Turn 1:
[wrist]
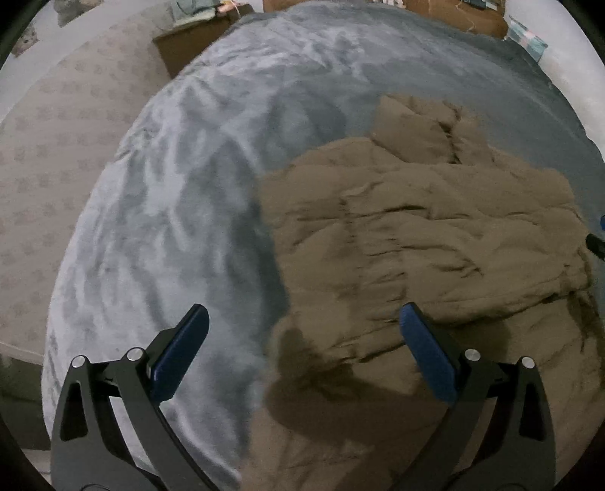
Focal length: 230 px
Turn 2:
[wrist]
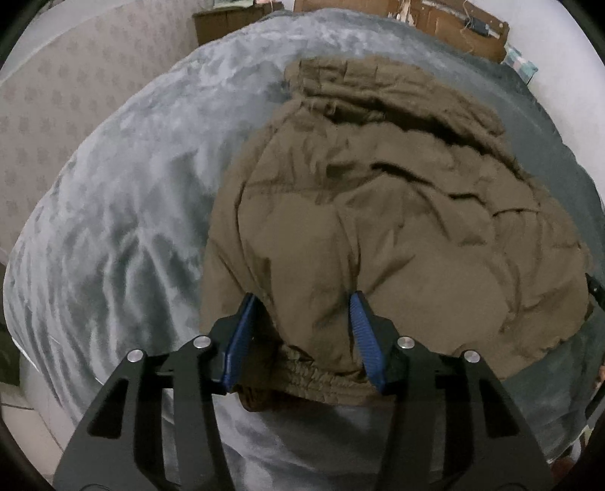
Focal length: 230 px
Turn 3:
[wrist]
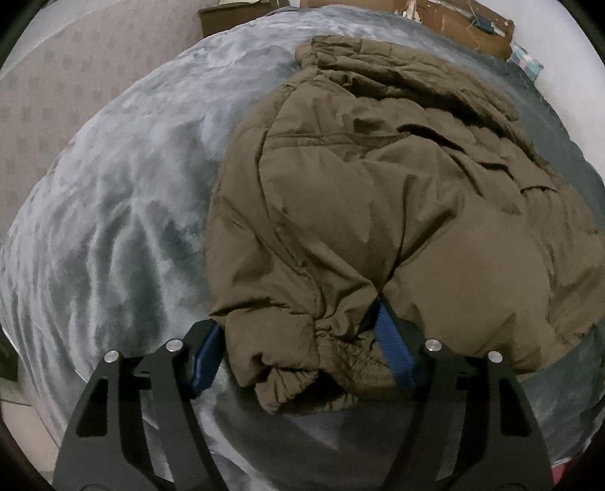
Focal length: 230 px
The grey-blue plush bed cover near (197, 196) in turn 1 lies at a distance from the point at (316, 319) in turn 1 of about 207 mm.
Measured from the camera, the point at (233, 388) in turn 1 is 177 mm away.
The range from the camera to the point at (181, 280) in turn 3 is 152 mm.
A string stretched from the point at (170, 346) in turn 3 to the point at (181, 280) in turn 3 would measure 82 mm.
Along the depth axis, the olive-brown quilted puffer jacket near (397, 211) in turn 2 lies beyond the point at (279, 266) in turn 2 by 39 mm.
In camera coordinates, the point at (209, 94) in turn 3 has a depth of 273 mm.
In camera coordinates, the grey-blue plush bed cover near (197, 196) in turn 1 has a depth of 268 mm.
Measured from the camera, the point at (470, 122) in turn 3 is 242 mm away.
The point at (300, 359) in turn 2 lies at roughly 131 mm from the camera.
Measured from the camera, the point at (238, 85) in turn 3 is 289 mm away.
